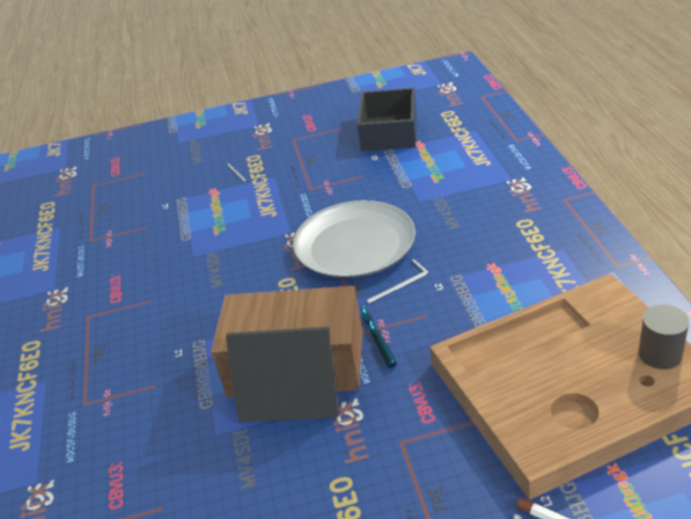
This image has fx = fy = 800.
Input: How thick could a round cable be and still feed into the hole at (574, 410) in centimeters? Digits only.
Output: 4.2
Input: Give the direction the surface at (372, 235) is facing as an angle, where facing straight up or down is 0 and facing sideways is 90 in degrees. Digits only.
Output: 0
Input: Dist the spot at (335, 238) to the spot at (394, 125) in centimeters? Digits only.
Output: 21.7
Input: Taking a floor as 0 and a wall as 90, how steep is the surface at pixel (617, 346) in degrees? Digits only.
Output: 0
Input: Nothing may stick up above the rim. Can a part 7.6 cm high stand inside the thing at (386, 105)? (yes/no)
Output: No.
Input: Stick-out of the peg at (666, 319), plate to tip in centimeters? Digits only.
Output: 4.5
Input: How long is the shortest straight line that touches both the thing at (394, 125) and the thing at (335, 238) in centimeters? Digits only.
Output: 14.5
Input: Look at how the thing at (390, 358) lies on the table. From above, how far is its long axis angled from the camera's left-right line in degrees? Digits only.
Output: 73
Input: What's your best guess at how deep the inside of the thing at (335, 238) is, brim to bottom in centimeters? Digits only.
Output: 1.3
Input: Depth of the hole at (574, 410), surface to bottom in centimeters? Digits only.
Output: 1.1
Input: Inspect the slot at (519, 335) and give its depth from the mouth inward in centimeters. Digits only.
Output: 0.8
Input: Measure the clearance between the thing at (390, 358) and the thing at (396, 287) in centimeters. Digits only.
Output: 1.4
